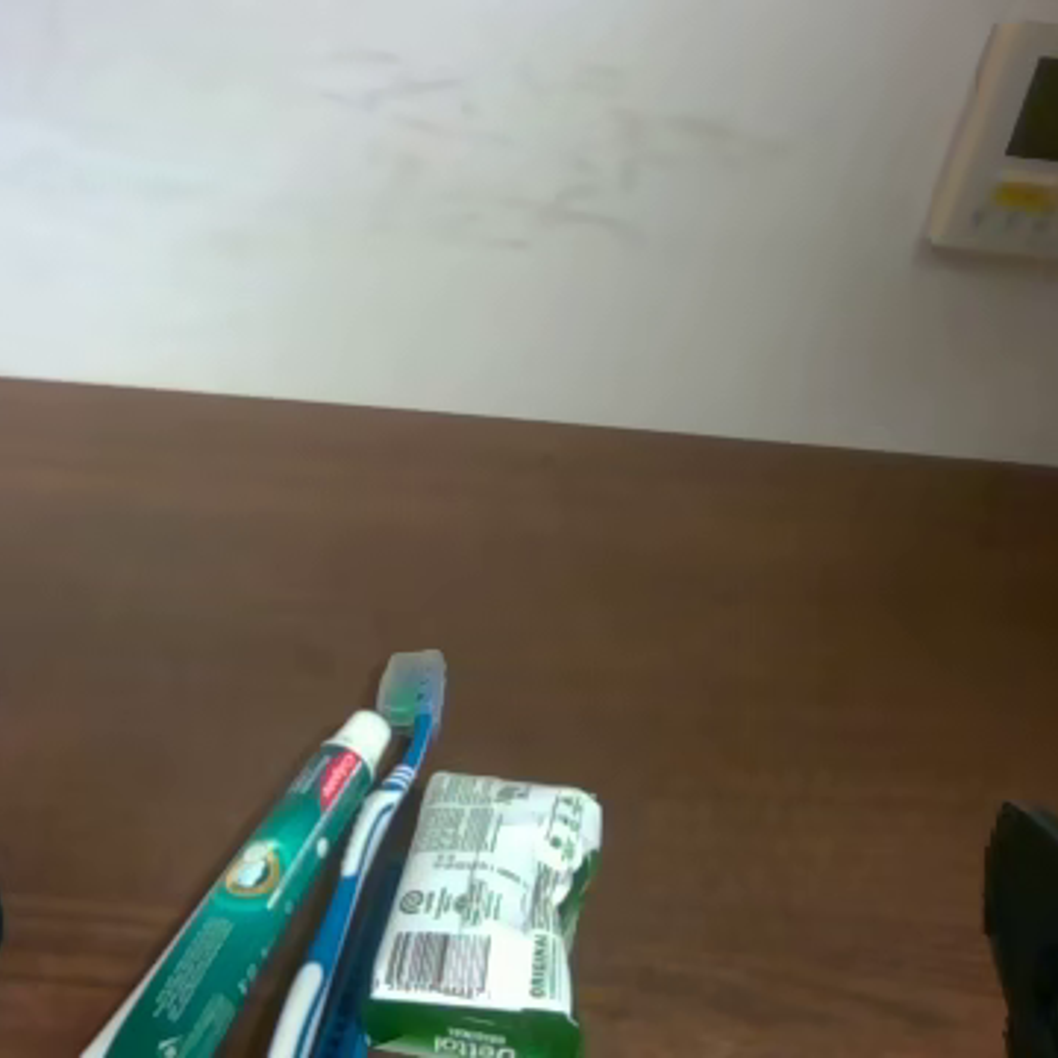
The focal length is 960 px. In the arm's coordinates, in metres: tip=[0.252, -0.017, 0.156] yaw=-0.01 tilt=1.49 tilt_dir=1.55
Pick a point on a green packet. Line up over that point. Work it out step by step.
Green packet: pixel (471, 980)
Going straight down, the gripper lands: below the picture
Offset right in the picture ≈ 0.020 m
Offset up in the picture ≈ 0.085 m
Picture right, in the arm's axes = (cos(yaw), sin(yaw)) = (cos(-0.01), sin(-0.01)) = (1.000, -0.010)
Picture up, in the arm's axes = (-sin(yaw), cos(yaw)) = (0.010, 1.000)
Move = offset right × picture right + offset up × picture up = 0.020 × (1.000, -0.010) + 0.085 × (0.010, 1.000) = (0.021, 0.085) m
Goal = tip + move = (0.252, -0.017) + (0.021, 0.085) = (0.273, 0.068) m
Distance to move = √(0.021² + 0.085²) = 0.088 m
Lined up before moving (within 0.02 m)? 0.088 ≥ 0.02, so no
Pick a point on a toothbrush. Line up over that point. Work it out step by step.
Toothbrush: pixel (412, 689)
Going straight down, the gripper lands: below the picture
Offset right in the picture ≈ 0.002 m
Offset up in the picture ≈ 0.218 m
Picture right, in the arm's axes = (cos(yaw), sin(yaw)) = (cos(-0.01), sin(-0.01)) = (1.000, -0.010)
Picture up, in the arm's axes = (-sin(yaw), cos(yaw)) = (0.010, 1.000)
Move = offset right × picture right + offset up × picture up = 0.002 × (1.000, -0.010) + 0.218 × (0.010, 1.000) = (0.004, 0.218) m
Goal = tip + move = (0.252, -0.017) + (0.004, 0.218) = (0.256, 0.201) m
Distance to move = √(0.004² + 0.218²) = 0.218 m
Lined up before moving (within 0.02 m)? 0.218 ≥ 0.02, so no
